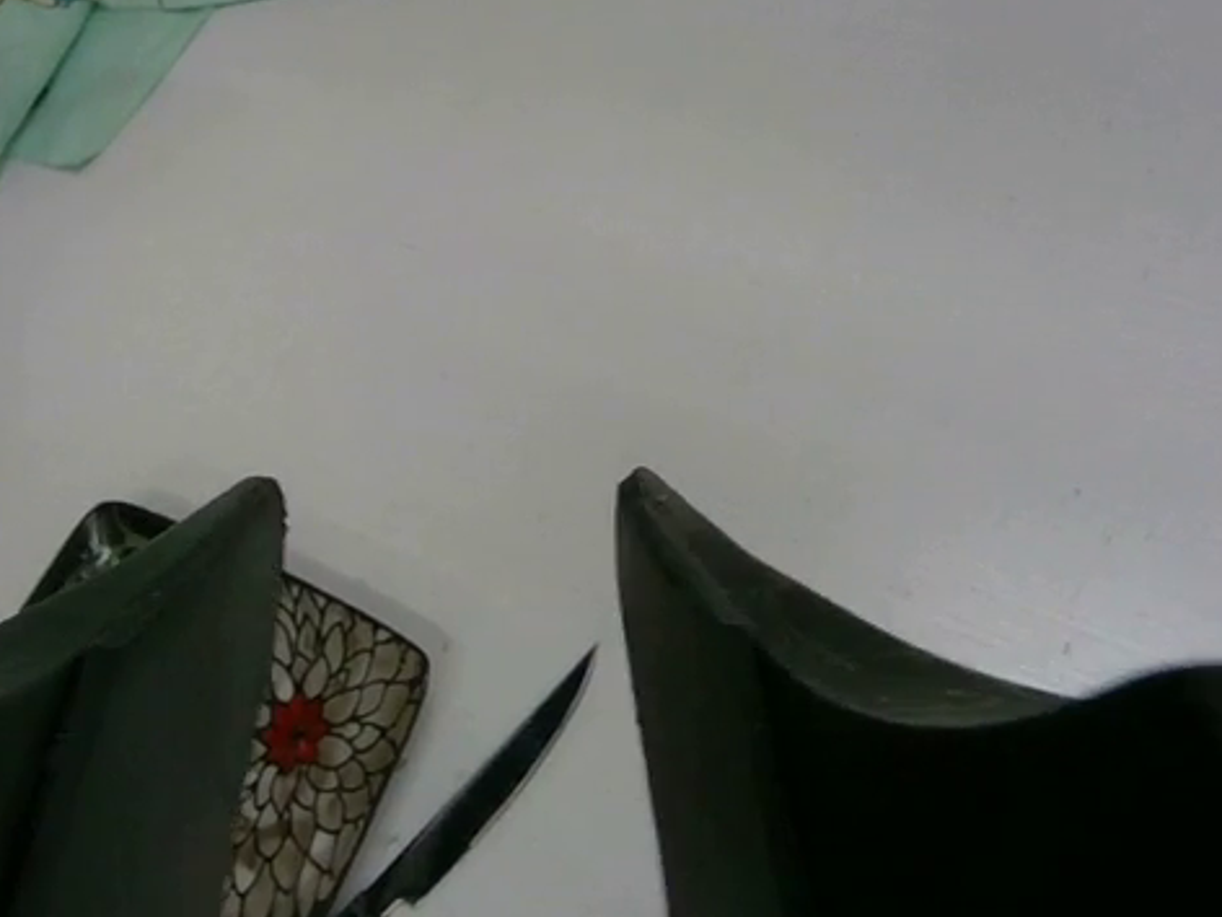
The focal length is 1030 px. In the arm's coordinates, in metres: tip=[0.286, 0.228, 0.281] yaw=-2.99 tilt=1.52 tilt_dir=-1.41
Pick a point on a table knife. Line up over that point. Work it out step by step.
Table knife: pixel (467, 812)
Going straight down, the gripper lands at: (691, 851)
Offset right in the image ≈ -0.078 m
Offset up in the image ≈ 0.019 m
Image right, in the arm's axes = (cos(yaw), sin(yaw)) = (cos(-2.99), sin(-2.99)) = (-0.989, -0.151)
Image up, in the arm's axes = (-sin(yaw), cos(yaw)) = (0.151, -0.989)
Move = offset right · image right + offset up · image up = -0.078 · (-0.989, -0.151) + 0.019 · (0.151, -0.989) = (0.080, -0.007) m
Goal = tip + move = (0.286, 0.228) + (0.080, -0.007) = (0.366, 0.221) m
Distance to move = √(0.080² + (-0.007)²) = 0.080 m
Already lined up (within 0.02 m)? 0.080 ≥ 0.02, so no
